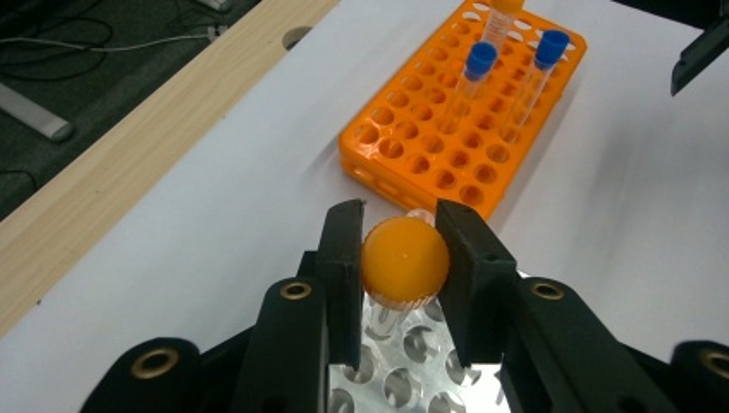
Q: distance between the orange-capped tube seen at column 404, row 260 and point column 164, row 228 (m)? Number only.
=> 0.265
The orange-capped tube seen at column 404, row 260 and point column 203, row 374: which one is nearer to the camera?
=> point column 203, row 374
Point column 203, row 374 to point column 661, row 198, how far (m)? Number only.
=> 0.395
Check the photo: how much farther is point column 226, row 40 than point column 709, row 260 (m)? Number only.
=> 0.123
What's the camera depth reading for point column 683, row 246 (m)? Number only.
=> 0.307
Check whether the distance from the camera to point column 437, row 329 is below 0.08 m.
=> No.
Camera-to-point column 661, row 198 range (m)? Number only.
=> 0.328
